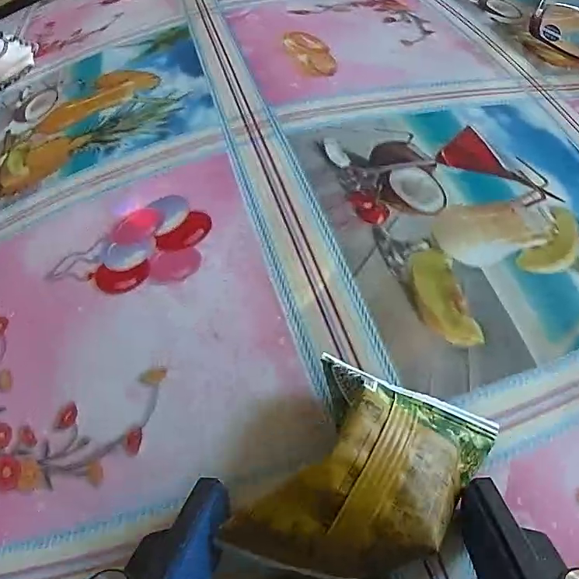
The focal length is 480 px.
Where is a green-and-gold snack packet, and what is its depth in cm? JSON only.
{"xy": [379, 479], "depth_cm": 10.1}
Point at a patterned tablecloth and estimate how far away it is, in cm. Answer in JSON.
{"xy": [99, 320], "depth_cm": 14.4}
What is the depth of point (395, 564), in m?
0.104
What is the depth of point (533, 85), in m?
0.206
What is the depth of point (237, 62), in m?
0.205
